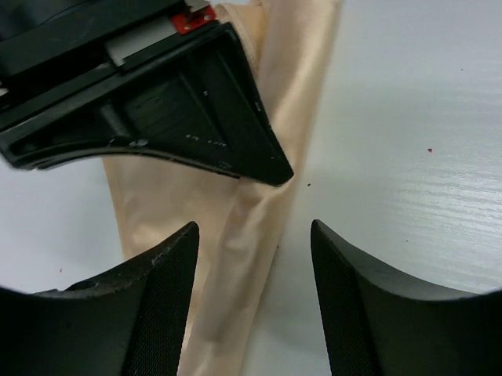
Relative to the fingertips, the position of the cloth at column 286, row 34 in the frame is higher.
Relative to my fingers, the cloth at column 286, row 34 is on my right.
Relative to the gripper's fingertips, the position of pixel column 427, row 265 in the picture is lower.
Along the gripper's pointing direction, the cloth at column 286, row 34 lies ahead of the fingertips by 11.2 centimetres.
